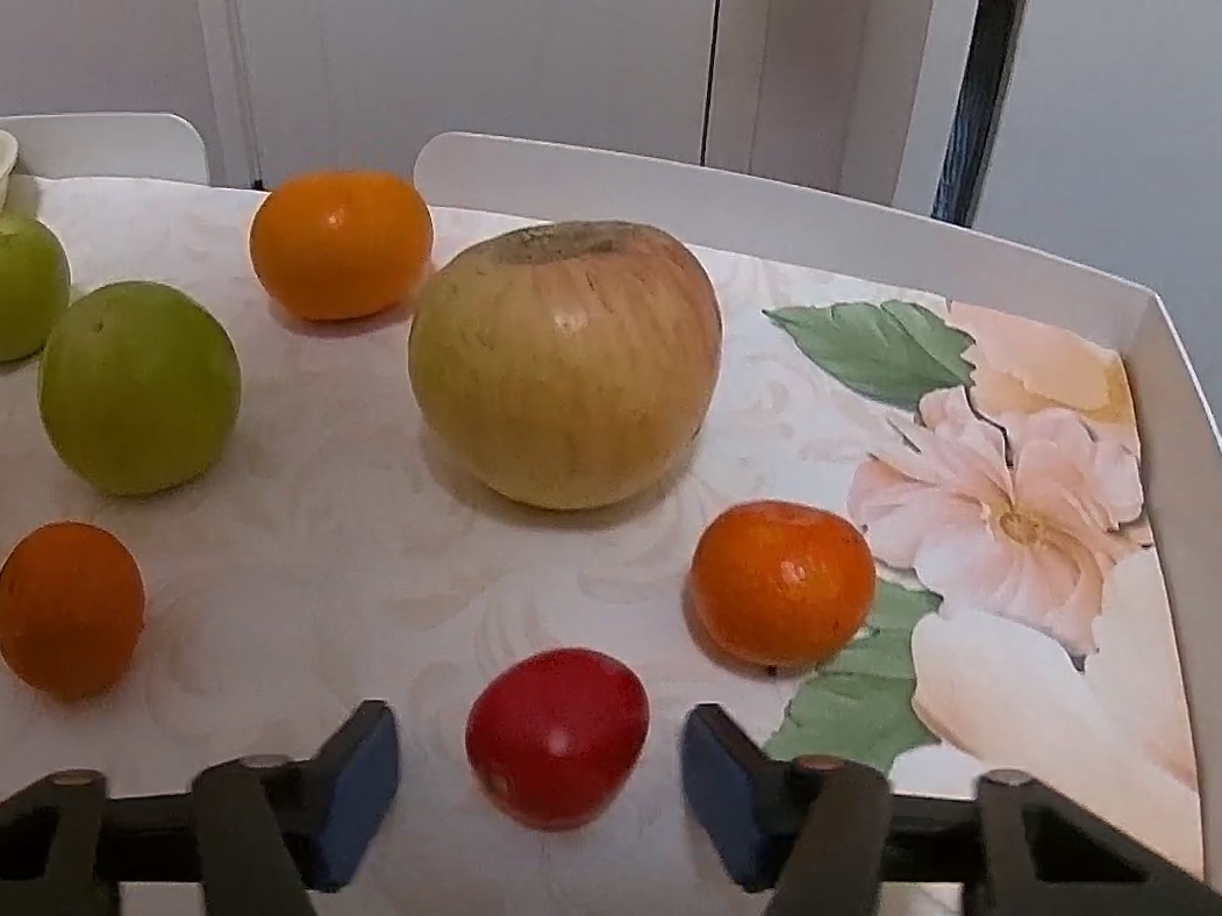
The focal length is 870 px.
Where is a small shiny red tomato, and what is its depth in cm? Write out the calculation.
Position in the image: (556, 734)
Opposite edges: (502, 811), (609, 657)
Size in pixels = sqrt((609 - 502)^2 + (811 - 657)^2) = 188 px
Physical size ≈ 3.3 cm
Distance from the camera = focal length * physical size / size in pixels = 870 * 3.3 / 188 = 15.3 cm
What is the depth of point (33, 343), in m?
0.254
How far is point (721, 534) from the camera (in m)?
0.173
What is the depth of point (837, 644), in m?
0.164
